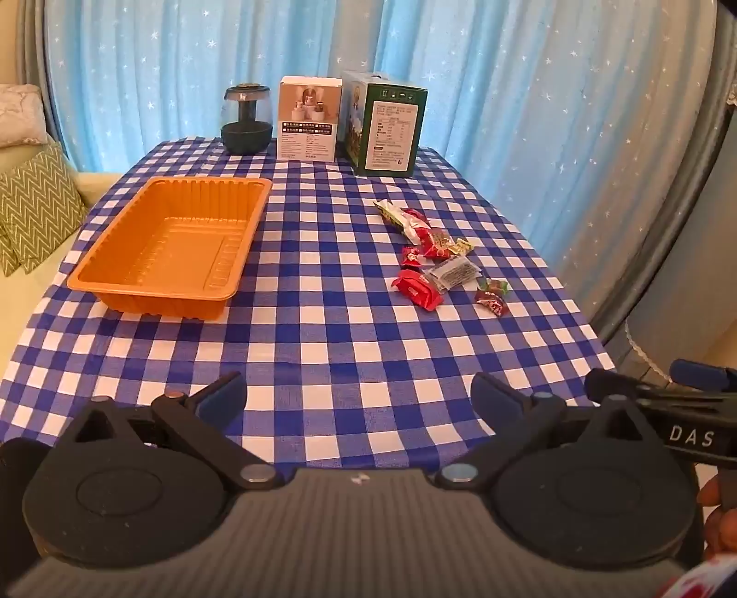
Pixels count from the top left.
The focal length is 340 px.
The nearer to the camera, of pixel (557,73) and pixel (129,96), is pixel (557,73).
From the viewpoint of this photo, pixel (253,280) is 424 millimetres away.
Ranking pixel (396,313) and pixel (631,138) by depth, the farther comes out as pixel (631,138).
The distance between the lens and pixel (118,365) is 294 millimetres.
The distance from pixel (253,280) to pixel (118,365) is 200 millimetres.
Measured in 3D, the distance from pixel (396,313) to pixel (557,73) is 901 millimetres.
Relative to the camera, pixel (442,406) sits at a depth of 321 millimetres.
